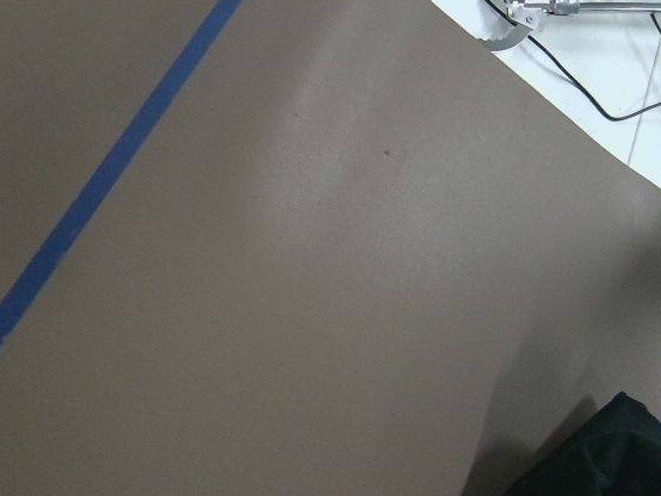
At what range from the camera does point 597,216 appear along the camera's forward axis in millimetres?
400

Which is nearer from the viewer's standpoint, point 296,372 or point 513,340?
point 296,372

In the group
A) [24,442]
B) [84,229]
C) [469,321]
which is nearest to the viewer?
[24,442]

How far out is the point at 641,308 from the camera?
404 millimetres

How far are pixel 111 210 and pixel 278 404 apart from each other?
124 millimetres

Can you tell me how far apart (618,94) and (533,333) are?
0.38 meters

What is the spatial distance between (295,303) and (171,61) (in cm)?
14.0

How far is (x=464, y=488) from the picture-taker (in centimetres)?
31.5

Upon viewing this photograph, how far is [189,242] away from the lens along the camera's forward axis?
0.27 metres

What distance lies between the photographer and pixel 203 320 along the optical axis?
0.884 feet

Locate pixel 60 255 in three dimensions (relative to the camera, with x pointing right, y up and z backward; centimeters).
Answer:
(-12.0, -0.3, -24.7)

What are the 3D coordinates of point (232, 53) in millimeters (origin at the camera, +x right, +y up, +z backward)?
(-53, 105, -299)

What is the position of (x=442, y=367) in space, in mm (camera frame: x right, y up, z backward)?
(65, -70, -323)

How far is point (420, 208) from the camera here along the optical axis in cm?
33.5

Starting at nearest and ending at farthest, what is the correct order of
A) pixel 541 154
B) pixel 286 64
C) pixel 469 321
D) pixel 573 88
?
pixel 286 64
pixel 469 321
pixel 541 154
pixel 573 88

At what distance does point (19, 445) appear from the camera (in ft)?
0.75

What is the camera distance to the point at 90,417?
0.24 meters

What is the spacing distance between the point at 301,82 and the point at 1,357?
20.2 cm

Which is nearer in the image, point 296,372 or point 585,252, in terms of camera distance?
point 296,372

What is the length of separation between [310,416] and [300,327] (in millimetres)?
46

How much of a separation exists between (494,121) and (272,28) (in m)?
0.16

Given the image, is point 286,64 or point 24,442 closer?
point 24,442

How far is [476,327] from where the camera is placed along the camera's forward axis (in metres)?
0.34
